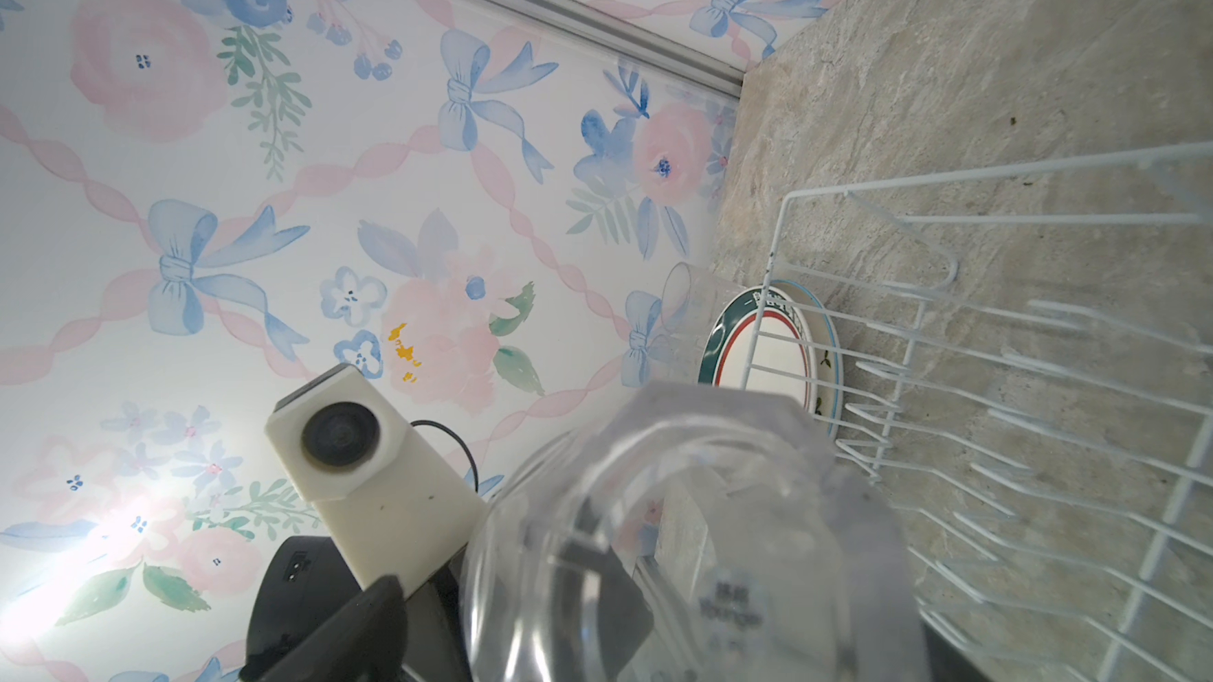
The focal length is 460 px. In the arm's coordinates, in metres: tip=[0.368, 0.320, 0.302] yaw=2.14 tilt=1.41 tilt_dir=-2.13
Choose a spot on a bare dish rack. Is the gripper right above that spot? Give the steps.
Bare dish rack: pixel (1079, 422)
Going straight down, the gripper lands: right of the image
Offset right in the image ≈ -0.023 m
Offset up in the image ≈ 0.098 m
Image right, in the arm's axes = (cos(yaw), sin(yaw)) = (cos(2.14), sin(2.14)) = (-0.539, 0.842)
Image up, in the arm's axes = (-sin(yaw), cos(yaw)) = (-0.842, -0.539)
Move = offset right × image right + offset up × image up = -0.023 × (-0.539, 0.842) + 0.098 × (-0.842, -0.539) = (-0.070, -0.072) m
Target = tip + move = (0.368, 0.320) + (-0.070, -0.072) = (0.298, 0.248) m
Distance to move = √((-0.070)² + (-0.072)²) = 0.100 m
Lined up (within 0.02 m)? 0.100 ≥ 0.02, so no
